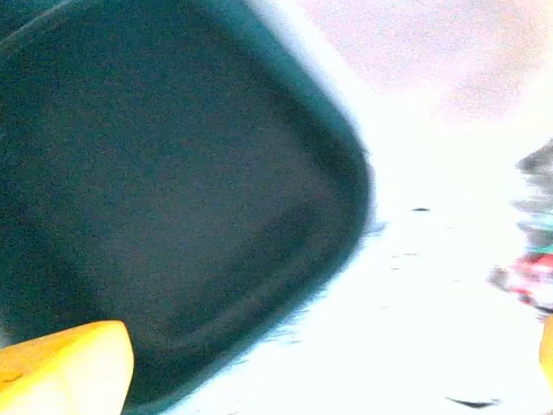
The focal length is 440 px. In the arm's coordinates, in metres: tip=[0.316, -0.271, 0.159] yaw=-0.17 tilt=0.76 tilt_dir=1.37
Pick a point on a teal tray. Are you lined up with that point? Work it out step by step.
Teal tray: at (153, 157)
Where the gripper would land, going straight down: (325, 328)
Error right in the image ≈ -0.097 m
Error up in the image ≈ 0.093 m
Image right, in the arm's axes = (cos(yaw), sin(yaw)) = (cos(-0.17), sin(-0.17)) = (0.986, -0.169)
Image up, in the arm's axes = (-sin(yaw), cos(yaw)) = (0.169, 0.986)
Move = error right · image right + error up · image up = -0.097 · (0.986, -0.169) + 0.093 · (0.169, 0.986) = (-0.080, 0.108) m
New position = tip + move = (0.316, -0.271) + (-0.080, 0.108) = (0.236, -0.163) m
Length of the move = √((-0.080)² + 0.108²) = 0.134 m
Lined up (within 0.02 m)? 0.134 ≥ 0.02, so no
